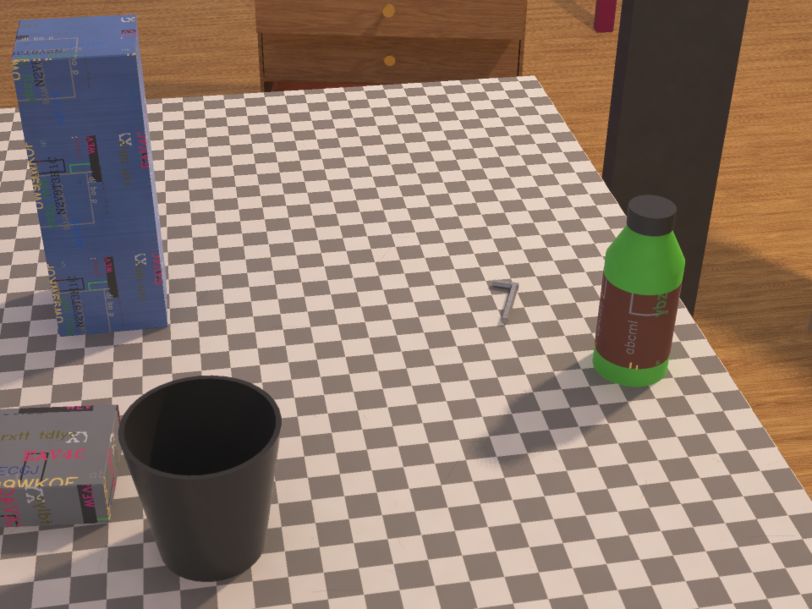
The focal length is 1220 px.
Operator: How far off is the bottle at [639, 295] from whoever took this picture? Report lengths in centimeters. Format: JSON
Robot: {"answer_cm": 78.1}
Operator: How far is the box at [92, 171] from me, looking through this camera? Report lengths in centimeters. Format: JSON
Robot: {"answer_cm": 79.3}
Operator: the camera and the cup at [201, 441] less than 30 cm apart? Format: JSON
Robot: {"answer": false}
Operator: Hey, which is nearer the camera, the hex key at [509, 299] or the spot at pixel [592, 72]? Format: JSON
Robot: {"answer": "hex key at [509, 299]"}
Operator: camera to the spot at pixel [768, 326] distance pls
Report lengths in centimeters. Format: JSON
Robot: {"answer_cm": 249.4}
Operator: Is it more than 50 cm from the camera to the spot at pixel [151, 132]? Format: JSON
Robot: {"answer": true}
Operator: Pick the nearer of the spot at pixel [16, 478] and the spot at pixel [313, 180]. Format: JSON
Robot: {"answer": "spot at pixel [16, 478]"}
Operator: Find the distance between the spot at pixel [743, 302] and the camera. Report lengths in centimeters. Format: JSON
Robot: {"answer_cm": 256.7}
